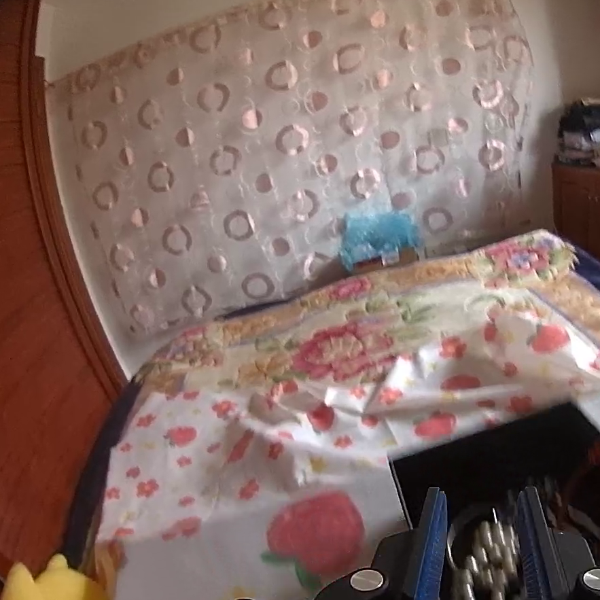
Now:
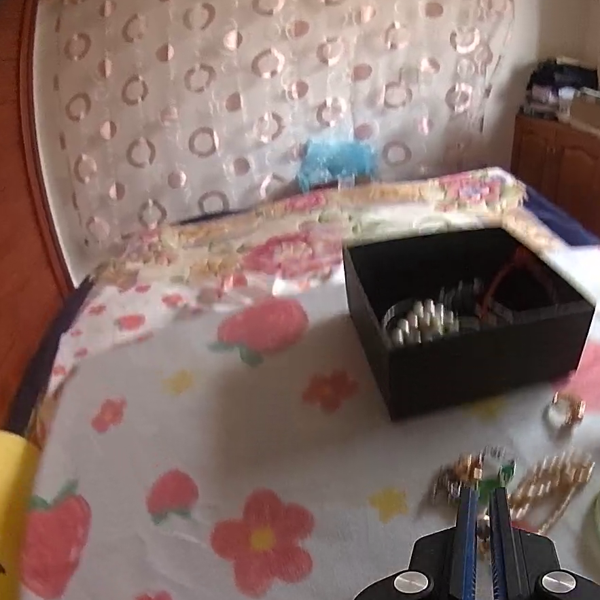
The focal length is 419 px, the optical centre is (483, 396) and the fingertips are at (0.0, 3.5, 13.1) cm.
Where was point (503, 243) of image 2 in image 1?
[575, 422]
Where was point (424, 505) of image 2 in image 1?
out of view
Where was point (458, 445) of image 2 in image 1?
out of view
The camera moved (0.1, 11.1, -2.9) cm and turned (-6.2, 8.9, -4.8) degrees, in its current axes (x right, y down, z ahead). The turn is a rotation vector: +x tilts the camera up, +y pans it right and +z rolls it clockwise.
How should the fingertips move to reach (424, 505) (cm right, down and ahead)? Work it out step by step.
In image 1: out of view, so can't triangulate
Depth ≈ 19.9 cm
Right of the camera ≈ -2.9 cm
Down from the camera ≈ 5.3 cm
From the fingertips = (right, down, depth) − fingertips = (-2.9, 5.3, 19.9) − (0.0, 3.5, 13.1) = (-2.9, 1.8, 6.8) cm
Between the fingers? no
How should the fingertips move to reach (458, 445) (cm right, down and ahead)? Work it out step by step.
In image 1: out of view, so can't triangulate
Depth ≈ 22.8 cm
Right of the camera = (x − centre x) × depth / focal length = (458 − 483) × 22.8 / 419 = -1.4 cm
Down from the camera = (y − centre y) × depth / focal length = (445 − 396) × 22.8 / 419 = 2.7 cm
From the fingertips = (right, down, depth) − fingertips = (-1.4, 2.7, 22.8) − (0.0, 3.5, 13.1) = (-1.4, -0.8, 9.7) cm
Between the fingers? no
